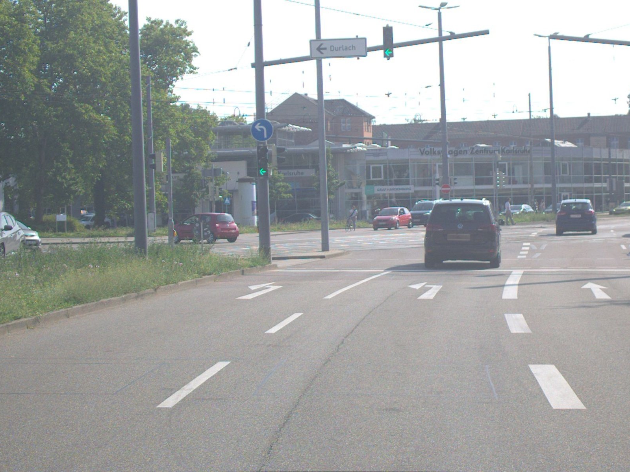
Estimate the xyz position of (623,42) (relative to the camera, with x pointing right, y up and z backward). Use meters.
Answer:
(8.07, 5.04, -35.19)

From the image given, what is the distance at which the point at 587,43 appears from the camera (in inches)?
1407

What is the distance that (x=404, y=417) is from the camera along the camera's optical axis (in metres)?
9.92

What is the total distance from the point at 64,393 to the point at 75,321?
6962 mm

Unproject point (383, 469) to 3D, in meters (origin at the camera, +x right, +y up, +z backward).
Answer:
(0.40, -1.37, -7.94)

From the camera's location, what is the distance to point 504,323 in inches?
699

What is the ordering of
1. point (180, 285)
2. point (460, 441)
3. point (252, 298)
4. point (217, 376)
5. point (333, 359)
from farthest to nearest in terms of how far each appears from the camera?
point (180, 285), point (252, 298), point (333, 359), point (217, 376), point (460, 441)

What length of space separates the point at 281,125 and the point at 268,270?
18.0ft

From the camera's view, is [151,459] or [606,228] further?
[606,228]

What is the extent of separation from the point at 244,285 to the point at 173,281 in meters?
2.33

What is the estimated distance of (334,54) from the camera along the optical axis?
116ft

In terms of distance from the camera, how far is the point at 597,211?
59.1 meters

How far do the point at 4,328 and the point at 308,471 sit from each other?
8.34 m

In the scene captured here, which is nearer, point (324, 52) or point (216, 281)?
point (216, 281)

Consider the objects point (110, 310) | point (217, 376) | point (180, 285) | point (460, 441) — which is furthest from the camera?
point (180, 285)

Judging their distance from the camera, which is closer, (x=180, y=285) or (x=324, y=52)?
(x=180, y=285)

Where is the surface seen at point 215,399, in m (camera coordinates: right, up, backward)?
(-0.80, -1.30, -10.81)

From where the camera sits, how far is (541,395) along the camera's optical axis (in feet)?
36.1

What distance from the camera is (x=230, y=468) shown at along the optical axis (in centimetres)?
803

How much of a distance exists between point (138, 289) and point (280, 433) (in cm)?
1260

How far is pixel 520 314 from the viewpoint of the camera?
1905 cm

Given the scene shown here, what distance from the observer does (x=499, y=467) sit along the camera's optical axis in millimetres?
8103

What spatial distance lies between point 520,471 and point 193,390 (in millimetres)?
4062
